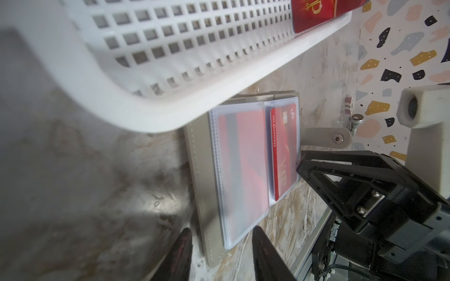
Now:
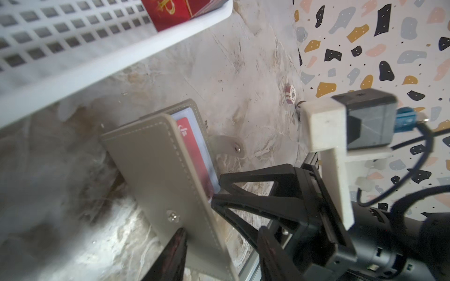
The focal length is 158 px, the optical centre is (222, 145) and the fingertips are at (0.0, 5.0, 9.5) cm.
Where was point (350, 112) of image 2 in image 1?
out of view
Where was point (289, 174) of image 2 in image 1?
[373, 156]
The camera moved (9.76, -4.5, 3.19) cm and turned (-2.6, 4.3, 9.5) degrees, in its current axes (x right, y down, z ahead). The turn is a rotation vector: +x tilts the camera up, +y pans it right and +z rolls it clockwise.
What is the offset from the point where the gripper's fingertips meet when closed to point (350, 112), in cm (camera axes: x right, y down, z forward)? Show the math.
Match in image 1: out of view, so can't triangulate
Estimated depth ≈ 9.1 cm
Right of the camera = (x - centre x) * depth / focal length = (350 - 222) * 9.1 / 158 = 7.4 cm
Down from the camera = (y - centre y) * depth / focal length = (112 - 145) * 9.1 / 158 = -1.9 cm
From the fingertips = (right, down, depth) - fingertips = (7.4, -1.9, 9.1) - (0.0, 5.0, 9.5) = (7.4, -6.9, -0.4) cm
If I closed now, would that point be between the fingertips? no
